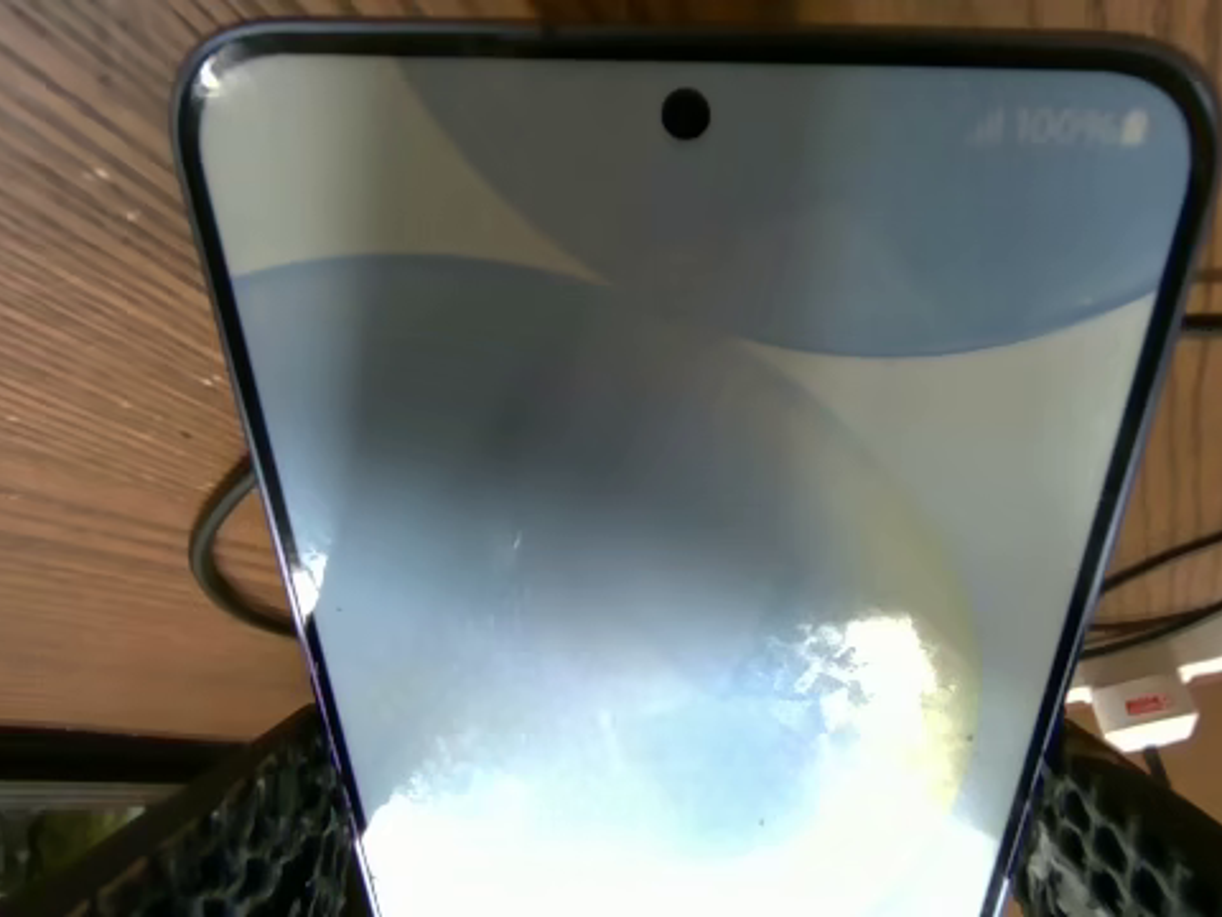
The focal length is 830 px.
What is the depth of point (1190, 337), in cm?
17.2
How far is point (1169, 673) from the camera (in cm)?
45.8
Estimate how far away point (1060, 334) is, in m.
0.064
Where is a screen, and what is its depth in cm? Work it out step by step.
Location: (698, 513)
Endpoints: (260, 467), (1131, 481)
Size in pixels = sqrt((1131 - 260)^2 + (481 - 467)^2) = 871 px
Real size ≈ 7.5 cm
Depth = focal length * real size / size in pixels = 830 * 7.5 / 871 = 7.1 cm
